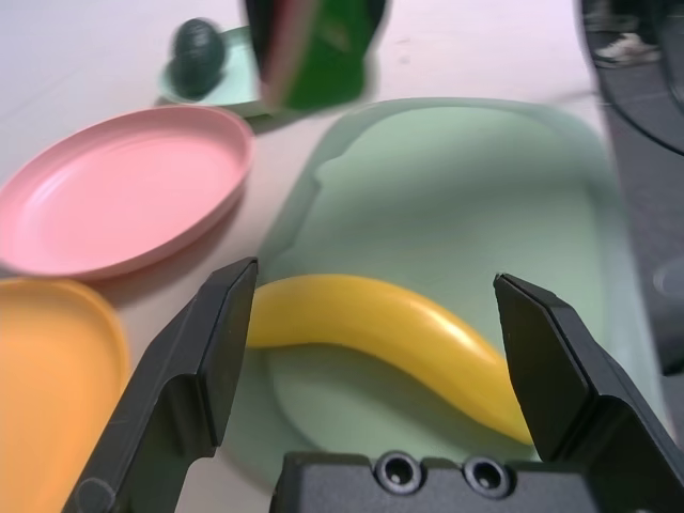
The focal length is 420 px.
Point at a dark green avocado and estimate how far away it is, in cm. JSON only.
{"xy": [198, 43], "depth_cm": 44.3}
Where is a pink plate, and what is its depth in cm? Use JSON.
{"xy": [131, 187], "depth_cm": 36.1}
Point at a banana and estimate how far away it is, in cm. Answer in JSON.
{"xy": [381, 320], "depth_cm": 20.6}
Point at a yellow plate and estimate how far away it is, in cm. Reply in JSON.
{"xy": [65, 362], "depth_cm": 24.8}
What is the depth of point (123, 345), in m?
0.23
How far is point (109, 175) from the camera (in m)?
0.38
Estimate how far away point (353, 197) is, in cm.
32.1
